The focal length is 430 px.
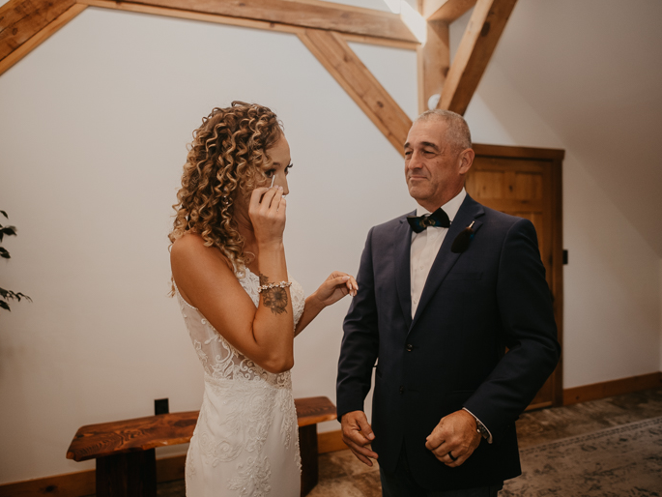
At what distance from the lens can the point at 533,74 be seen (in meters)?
3.45

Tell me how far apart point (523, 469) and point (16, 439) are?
10.1ft

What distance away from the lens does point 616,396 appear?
4.04m

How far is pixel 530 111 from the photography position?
3.73m

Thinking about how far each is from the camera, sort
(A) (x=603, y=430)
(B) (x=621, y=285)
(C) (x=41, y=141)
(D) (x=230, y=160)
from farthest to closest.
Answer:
1. (B) (x=621, y=285)
2. (A) (x=603, y=430)
3. (C) (x=41, y=141)
4. (D) (x=230, y=160)

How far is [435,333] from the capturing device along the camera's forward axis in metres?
1.31

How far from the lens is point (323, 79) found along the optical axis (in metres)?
3.00

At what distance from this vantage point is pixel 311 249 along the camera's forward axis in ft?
9.77

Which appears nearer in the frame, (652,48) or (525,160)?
(652,48)

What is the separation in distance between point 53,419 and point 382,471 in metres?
2.10

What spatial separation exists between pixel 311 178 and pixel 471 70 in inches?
50.9

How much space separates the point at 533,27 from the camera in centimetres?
312

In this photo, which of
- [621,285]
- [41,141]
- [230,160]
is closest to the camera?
[230,160]

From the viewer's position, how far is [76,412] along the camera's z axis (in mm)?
2565

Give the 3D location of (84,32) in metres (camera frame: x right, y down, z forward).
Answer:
(-1.46, -1.28, 2.56)

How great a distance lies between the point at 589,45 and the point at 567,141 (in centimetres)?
101

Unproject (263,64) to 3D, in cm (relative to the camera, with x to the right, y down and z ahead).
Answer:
(-45, -124, 287)

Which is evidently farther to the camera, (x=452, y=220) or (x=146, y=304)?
(x=146, y=304)

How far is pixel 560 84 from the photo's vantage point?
3.37 metres

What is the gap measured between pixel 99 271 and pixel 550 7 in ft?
11.2

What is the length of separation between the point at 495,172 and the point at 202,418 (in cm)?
313

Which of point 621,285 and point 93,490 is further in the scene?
point 621,285

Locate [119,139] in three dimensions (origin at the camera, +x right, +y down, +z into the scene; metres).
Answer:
(-1.28, -0.66, 2.61)
